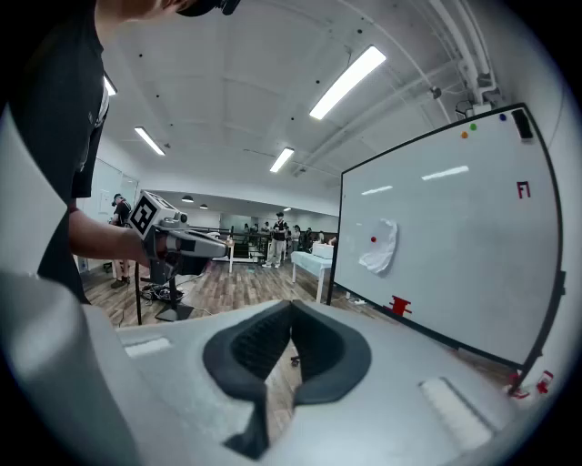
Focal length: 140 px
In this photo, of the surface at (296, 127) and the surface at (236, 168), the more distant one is the surface at (236, 168).
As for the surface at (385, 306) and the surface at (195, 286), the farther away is the surface at (195, 286).
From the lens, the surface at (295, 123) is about 2.73 metres away.
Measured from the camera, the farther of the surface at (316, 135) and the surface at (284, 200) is the surface at (284, 200).
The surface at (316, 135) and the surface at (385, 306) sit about 3.74 metres from each other.
